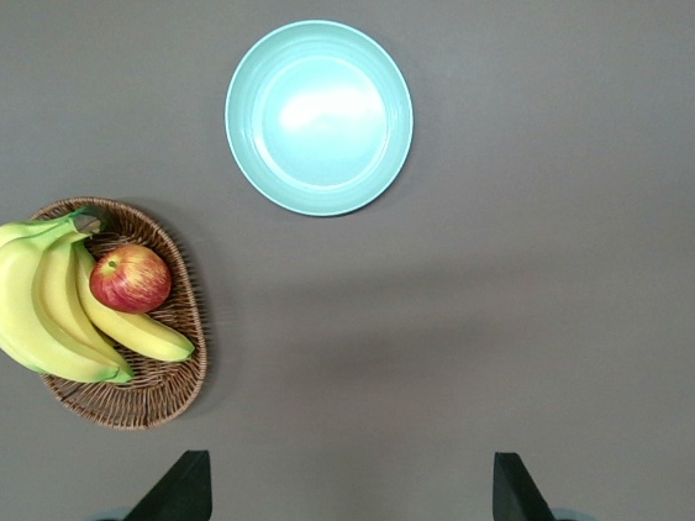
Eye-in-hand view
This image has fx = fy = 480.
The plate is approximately 0.198 meters in width.
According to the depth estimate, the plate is 0.520 meters from the camera.
